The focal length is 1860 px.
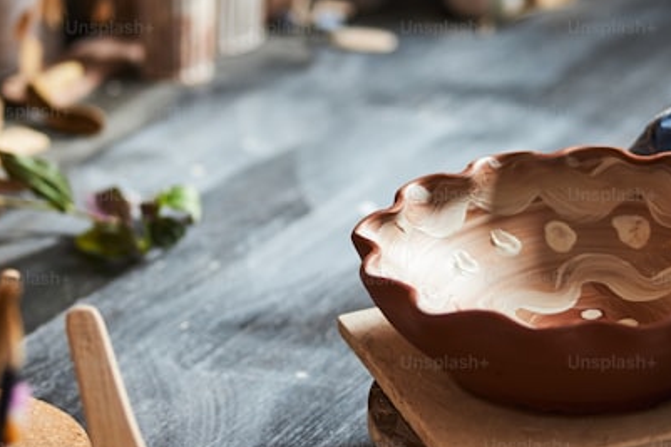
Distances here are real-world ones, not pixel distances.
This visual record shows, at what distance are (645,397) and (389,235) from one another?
20 cm

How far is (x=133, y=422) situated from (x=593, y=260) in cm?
37

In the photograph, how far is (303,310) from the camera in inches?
56.4

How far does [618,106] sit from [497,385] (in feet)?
2.68

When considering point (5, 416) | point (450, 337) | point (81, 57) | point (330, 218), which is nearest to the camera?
point (5, 416)

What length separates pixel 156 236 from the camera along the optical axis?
153 cm

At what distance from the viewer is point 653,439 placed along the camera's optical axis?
1.07 m

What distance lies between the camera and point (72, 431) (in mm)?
1228

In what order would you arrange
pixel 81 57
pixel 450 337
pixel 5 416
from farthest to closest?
1. pixel 81 57
2. pixel 450 337
3. pixel 5 416

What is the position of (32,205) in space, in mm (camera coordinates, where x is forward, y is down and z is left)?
(1570, -16, 255)

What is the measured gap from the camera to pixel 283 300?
145 cm

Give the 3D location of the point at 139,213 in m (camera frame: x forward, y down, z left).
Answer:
(1.56, -0.01, 0.16)

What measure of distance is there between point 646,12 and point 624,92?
27 centimetres

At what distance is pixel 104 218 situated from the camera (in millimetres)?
1552

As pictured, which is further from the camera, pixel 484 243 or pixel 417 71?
pixel 417 71

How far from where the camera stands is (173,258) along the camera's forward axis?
5.00 ft

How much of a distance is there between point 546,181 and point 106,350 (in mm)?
372

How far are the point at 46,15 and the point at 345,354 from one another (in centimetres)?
69

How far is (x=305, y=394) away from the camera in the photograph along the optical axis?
4.30 feet

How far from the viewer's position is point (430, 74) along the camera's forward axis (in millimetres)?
1948

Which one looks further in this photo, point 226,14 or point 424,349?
point 226,14

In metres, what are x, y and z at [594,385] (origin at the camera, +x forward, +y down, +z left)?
(1.06, 0.09, -0.15)
